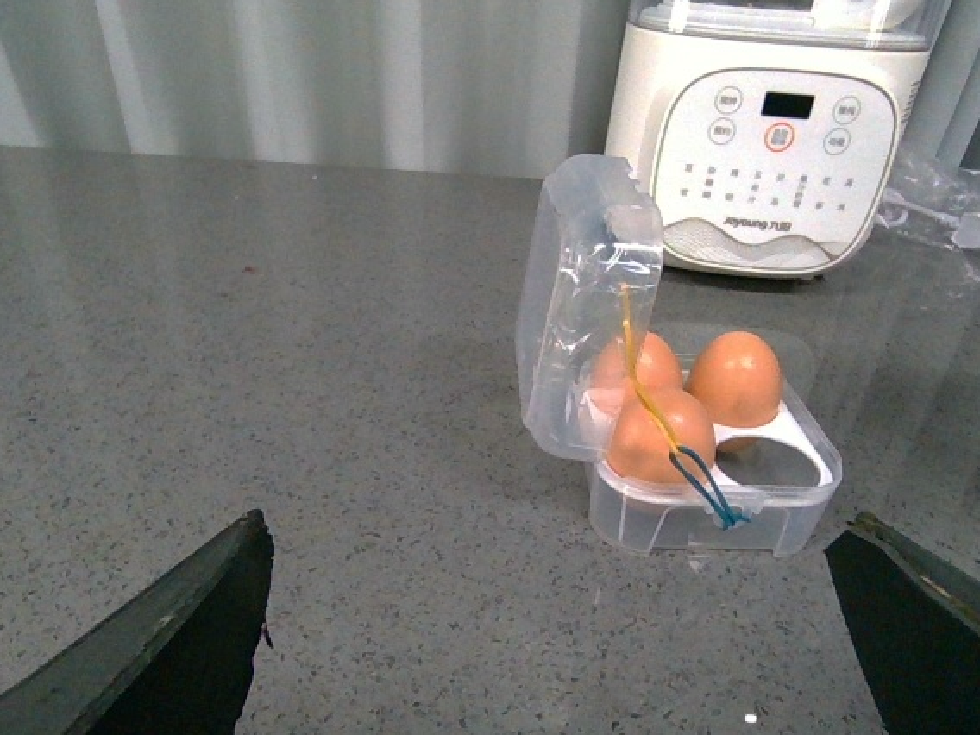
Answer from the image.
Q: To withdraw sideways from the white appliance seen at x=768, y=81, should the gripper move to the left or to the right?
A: left
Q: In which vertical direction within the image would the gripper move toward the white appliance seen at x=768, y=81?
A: up
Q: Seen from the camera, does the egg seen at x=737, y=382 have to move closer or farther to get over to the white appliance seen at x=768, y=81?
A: farther
